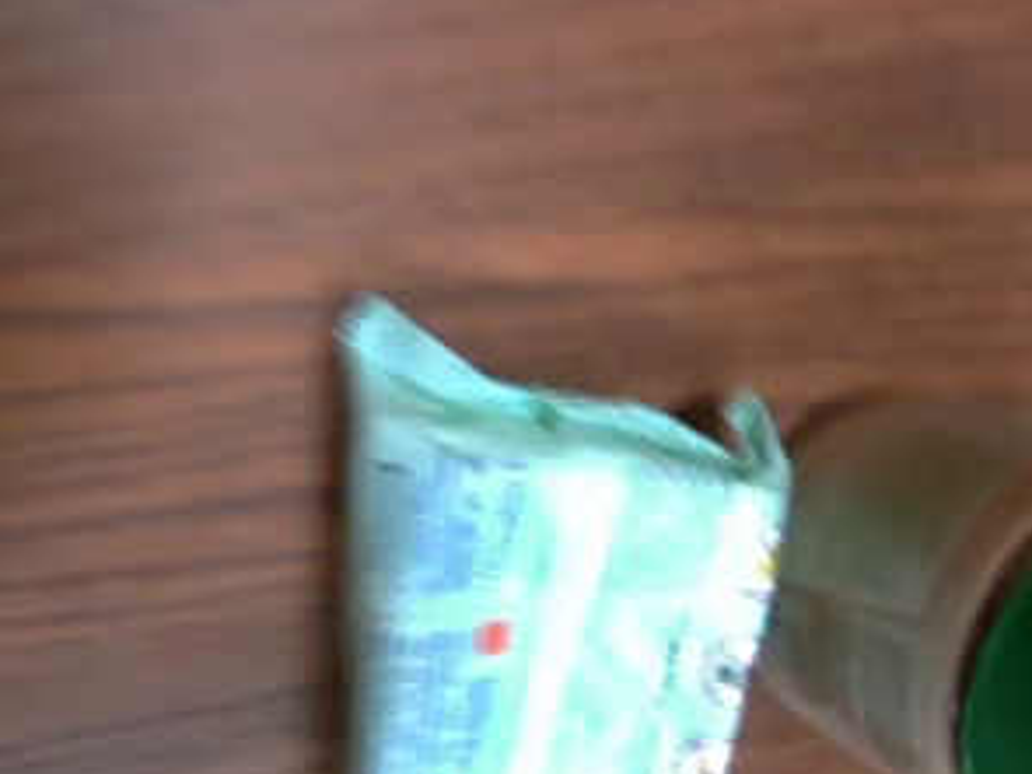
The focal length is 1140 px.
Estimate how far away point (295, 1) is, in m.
0.165
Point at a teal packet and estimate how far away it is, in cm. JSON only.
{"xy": [561, 523], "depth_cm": 17.2}
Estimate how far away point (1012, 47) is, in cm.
20.3
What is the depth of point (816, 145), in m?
0.197
